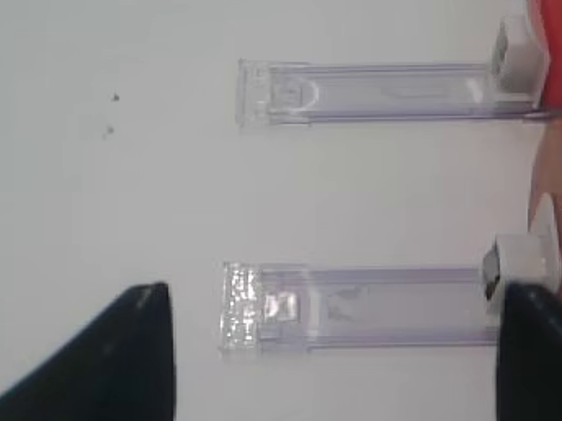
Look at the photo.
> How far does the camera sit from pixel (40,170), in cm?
38.7
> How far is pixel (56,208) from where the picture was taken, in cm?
37.5
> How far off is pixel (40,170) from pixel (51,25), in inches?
3.7
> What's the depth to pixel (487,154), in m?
0.370
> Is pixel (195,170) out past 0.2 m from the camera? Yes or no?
Yes.
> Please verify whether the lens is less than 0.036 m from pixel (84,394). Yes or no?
No.
